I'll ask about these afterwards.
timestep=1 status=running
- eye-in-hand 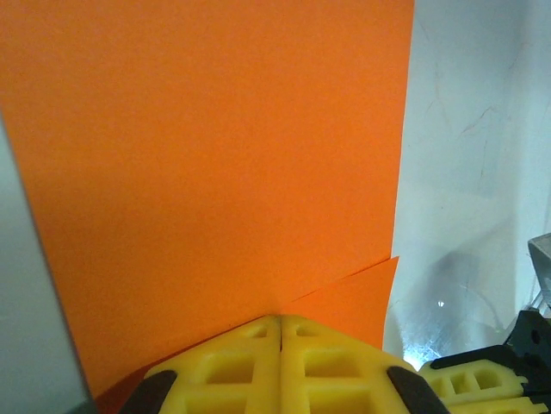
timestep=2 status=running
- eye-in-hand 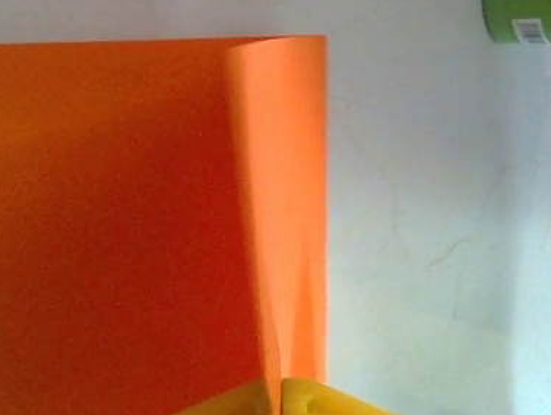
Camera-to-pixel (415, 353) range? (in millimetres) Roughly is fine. approx. 241 millimetres
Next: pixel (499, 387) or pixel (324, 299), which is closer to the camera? pixel (324, 299)
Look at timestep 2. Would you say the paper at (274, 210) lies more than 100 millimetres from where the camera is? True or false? true
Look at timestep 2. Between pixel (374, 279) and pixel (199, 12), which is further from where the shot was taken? pixel (374, 279)
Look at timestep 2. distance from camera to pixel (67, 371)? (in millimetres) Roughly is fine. approx. 114 millimetres
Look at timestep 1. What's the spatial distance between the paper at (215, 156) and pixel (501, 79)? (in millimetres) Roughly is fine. approx. 182 millimetres
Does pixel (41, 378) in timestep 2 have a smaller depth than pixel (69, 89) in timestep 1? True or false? false
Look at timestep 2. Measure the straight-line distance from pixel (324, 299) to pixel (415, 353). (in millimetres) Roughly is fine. approx. 79 millimetres
